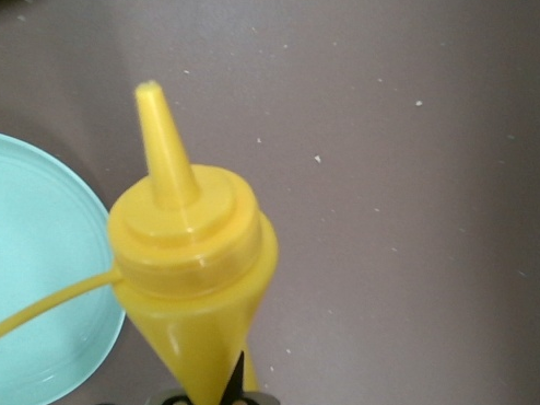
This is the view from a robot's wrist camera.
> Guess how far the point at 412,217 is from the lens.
344 millimeters
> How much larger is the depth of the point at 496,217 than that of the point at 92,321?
60 millimeters
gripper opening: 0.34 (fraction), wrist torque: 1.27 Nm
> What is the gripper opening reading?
The gripper opening reads 0.34.
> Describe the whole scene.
A yellow squeeze bottle with a pointed nozzle is near the dark gripper at the bottom of the view. Part of a mint green plate is visible on the left. The plain brownish surface behind them is dotted with small white specks.
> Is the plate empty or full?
It looks empty.
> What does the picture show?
A yellow squeeze bottle is at the gripper, above a brown surface with a mint green plate to the left.
